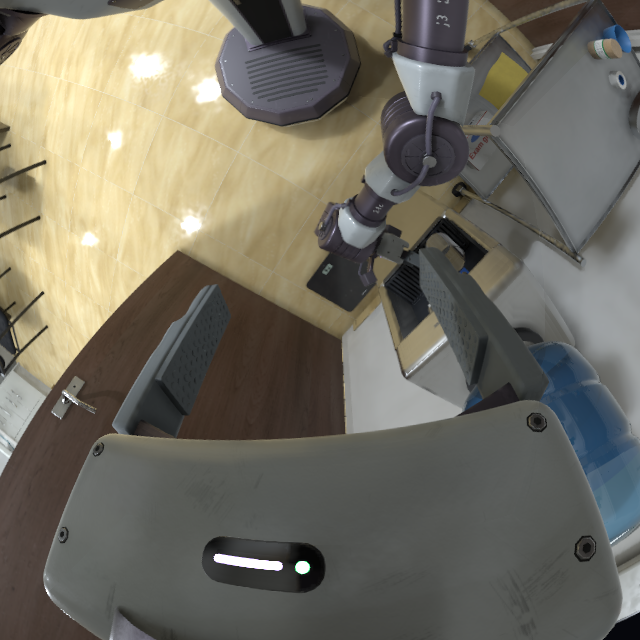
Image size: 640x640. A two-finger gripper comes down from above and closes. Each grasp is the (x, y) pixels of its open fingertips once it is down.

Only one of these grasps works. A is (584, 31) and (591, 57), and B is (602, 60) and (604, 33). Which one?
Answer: B

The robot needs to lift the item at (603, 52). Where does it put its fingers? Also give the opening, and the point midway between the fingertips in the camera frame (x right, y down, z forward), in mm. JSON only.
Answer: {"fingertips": [[600, 35], [611, 62]], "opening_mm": 65, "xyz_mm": [594, -562, 161]}

